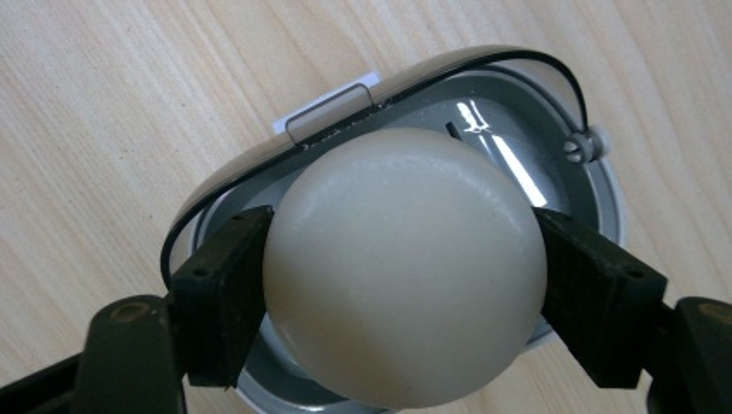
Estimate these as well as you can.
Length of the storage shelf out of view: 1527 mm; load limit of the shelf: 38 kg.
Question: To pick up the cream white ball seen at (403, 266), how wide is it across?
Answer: ~6.1 cm

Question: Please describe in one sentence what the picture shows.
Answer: A black gripper holds a smooth, rounded, off-white object above a grey container with a transparent lid, which rests on a light wood-grained surface.

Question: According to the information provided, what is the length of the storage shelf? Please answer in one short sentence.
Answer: The length of the storage shelf is 1527 mm.

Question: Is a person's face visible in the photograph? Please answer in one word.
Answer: No

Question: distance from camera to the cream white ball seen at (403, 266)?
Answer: ~7.7 cm

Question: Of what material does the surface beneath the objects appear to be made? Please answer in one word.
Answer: Wood

